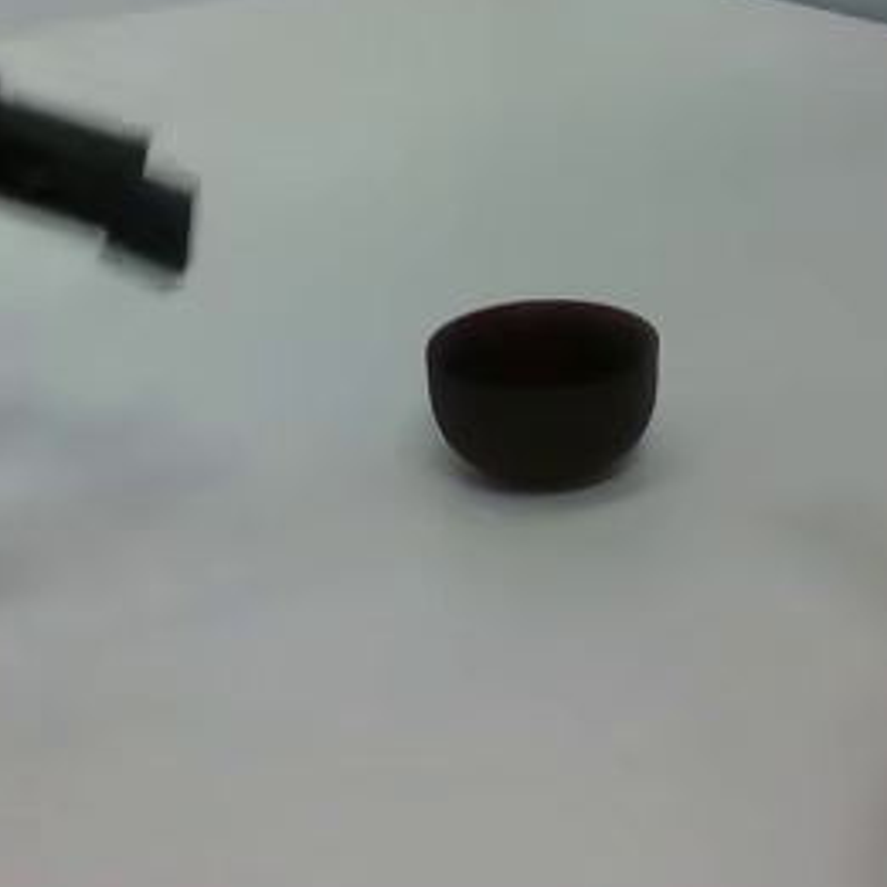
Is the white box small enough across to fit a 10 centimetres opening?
white box not visible

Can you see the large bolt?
nope

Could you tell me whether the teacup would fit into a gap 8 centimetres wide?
yep

